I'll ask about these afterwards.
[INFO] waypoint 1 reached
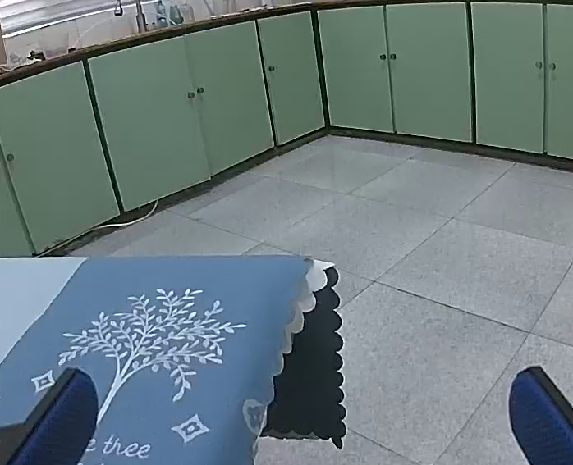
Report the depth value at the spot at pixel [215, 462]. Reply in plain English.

The distance between the camera and the spot at pixel [215, 462] comes out to 0.35 m.

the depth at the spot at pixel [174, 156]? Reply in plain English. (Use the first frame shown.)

Measured from the camera, the spot at pixel [174, 156] is 2.19 m away.

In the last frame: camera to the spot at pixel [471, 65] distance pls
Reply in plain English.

In camera coordinates, the spot at pixel [471, 65] has a depth of 2.07 m.

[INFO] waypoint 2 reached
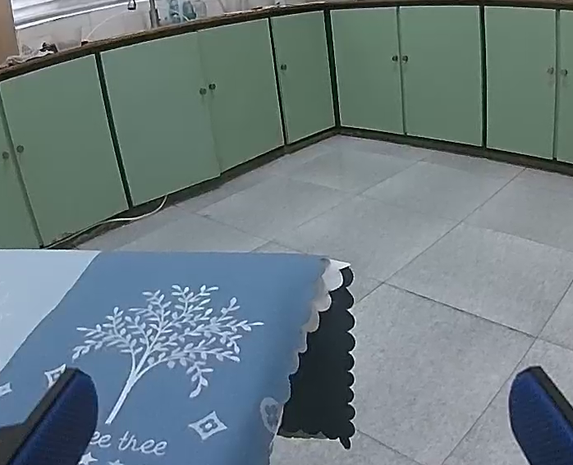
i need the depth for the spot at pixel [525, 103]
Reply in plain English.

Along the camera's viewing axis, the spot at pixel [525, 103] is 1.98 m out.

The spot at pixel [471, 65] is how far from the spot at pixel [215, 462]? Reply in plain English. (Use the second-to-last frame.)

The estimated distance from the spot at pixel [471, 65] to the spot at pixel [215, 462] is 2.15 m.

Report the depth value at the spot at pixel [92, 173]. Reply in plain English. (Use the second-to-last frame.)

The distance between the lens and the spot at pixel [92, 173] is 1.93 m.

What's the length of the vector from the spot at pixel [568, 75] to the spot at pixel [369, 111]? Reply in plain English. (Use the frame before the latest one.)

The spot at pixel [568, 75] and the spot at pixel [369, 111] sit about 1.11 m from each other.

